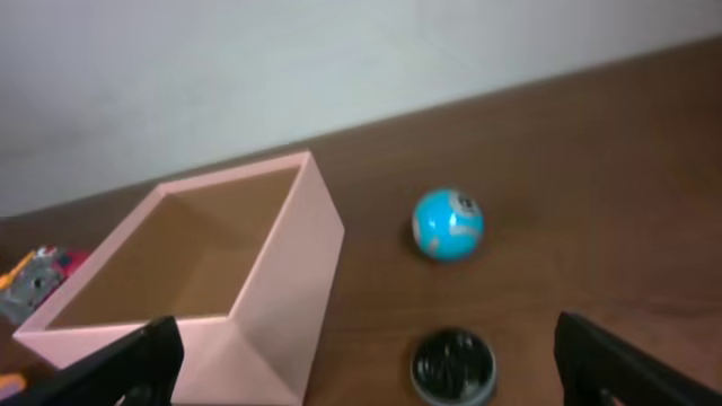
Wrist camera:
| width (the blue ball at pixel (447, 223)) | 2 inches |
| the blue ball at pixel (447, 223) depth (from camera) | 11 inches |
